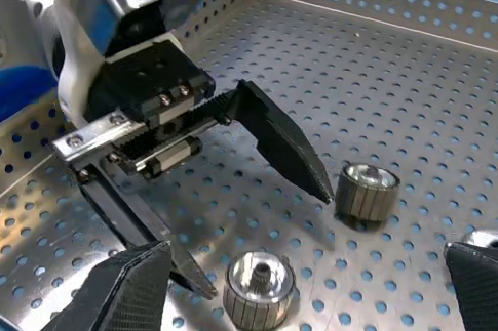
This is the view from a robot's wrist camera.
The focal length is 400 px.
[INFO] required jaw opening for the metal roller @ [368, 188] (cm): 3.5
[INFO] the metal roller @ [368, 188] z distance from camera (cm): 23.7
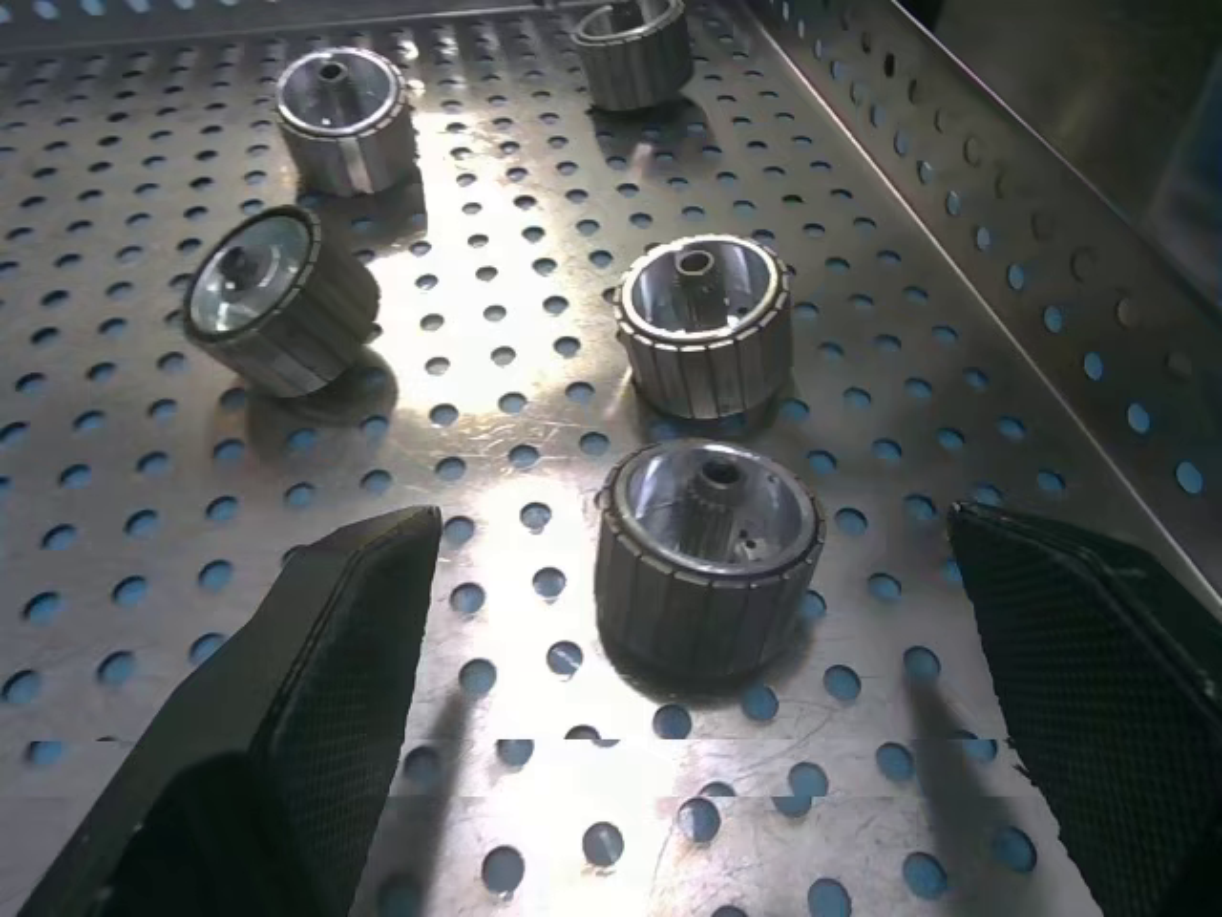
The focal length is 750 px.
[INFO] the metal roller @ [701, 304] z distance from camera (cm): 16.5
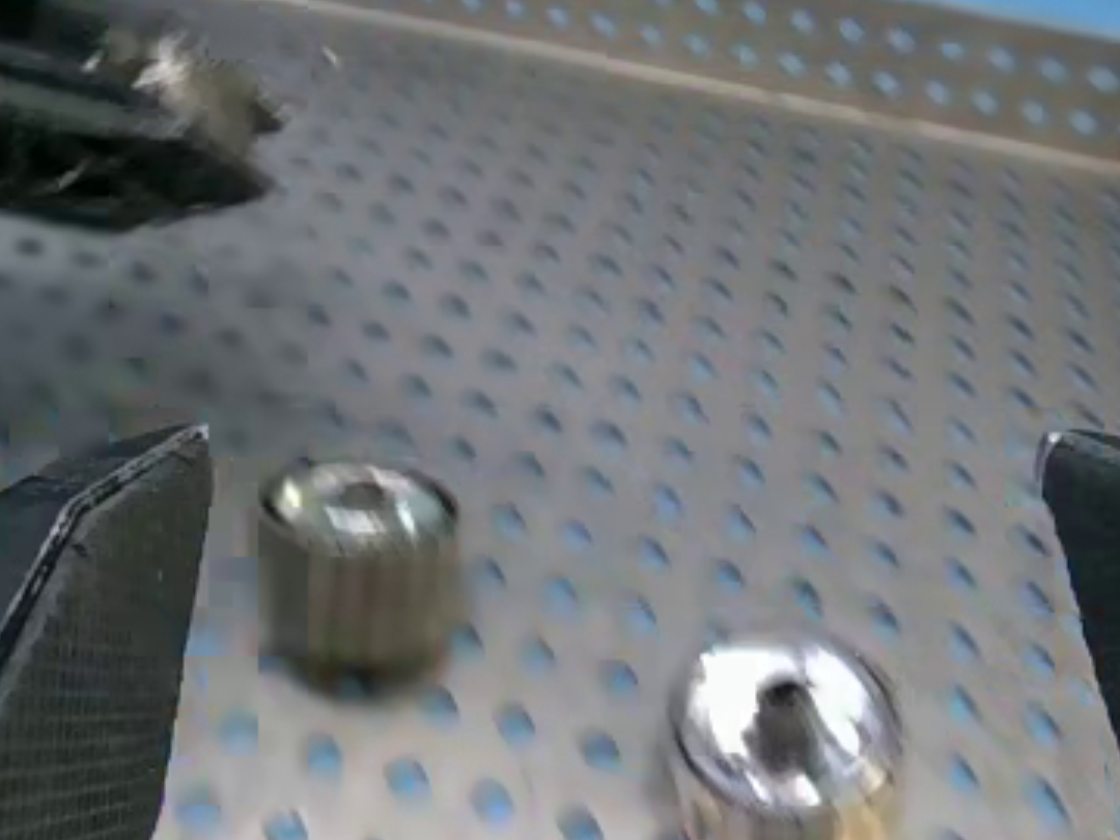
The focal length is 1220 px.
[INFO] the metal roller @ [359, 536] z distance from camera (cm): 20.1
